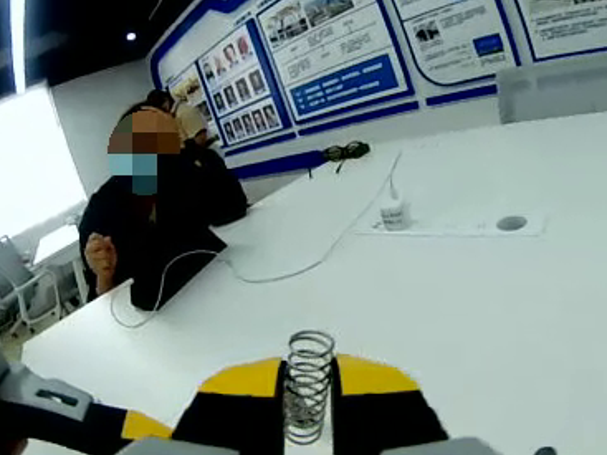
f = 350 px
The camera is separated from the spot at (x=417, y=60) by 7 feet.
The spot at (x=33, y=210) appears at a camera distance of 11 feet.
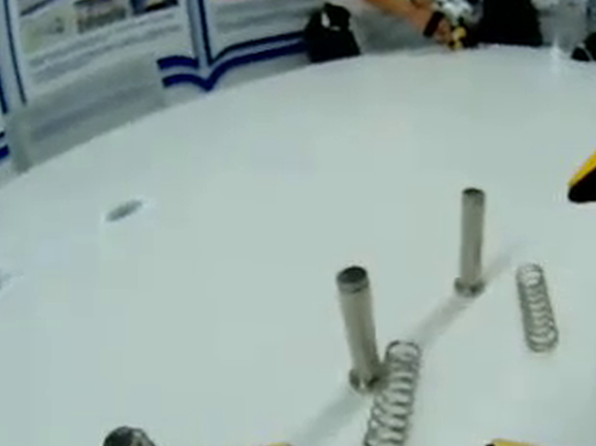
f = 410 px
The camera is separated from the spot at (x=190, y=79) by 7 feet.
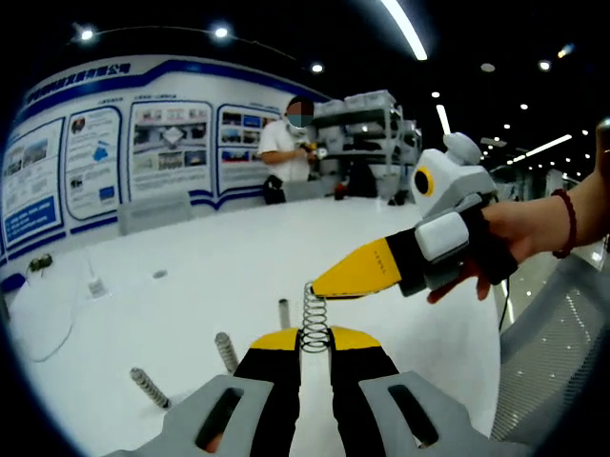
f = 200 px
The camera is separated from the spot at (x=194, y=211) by 6 feet.
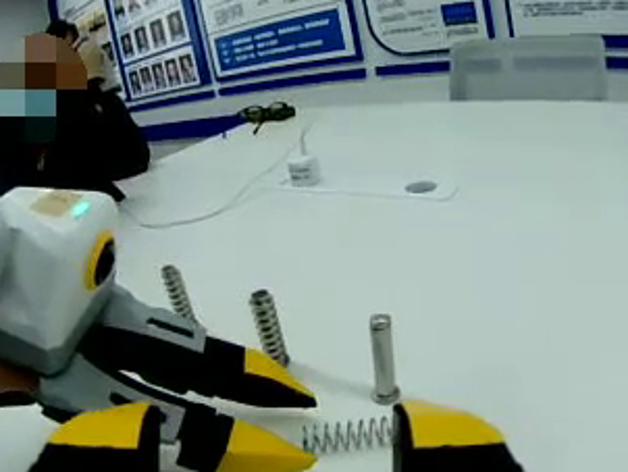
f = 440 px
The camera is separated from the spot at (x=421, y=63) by 7 feet.
